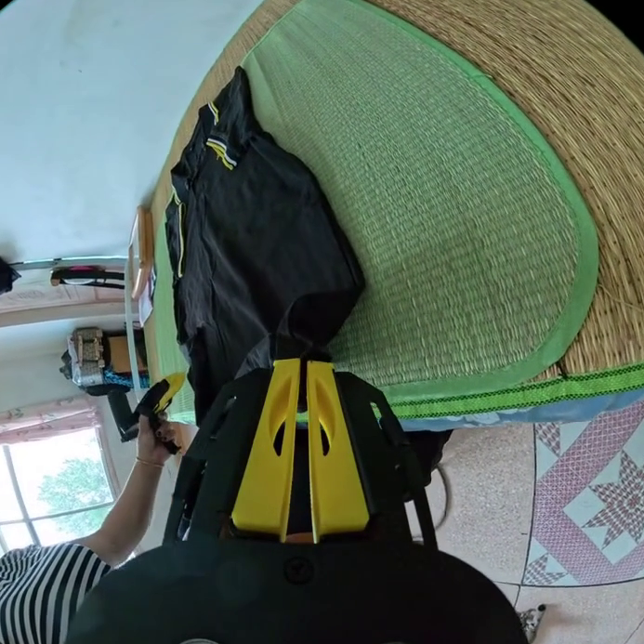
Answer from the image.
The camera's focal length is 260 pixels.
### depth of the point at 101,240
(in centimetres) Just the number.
126.5

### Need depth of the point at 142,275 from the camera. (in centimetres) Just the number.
112.4

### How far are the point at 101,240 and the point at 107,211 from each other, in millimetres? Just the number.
288

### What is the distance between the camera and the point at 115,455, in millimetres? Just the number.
2585

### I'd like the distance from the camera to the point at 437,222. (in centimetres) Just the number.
20.3

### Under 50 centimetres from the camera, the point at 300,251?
yes

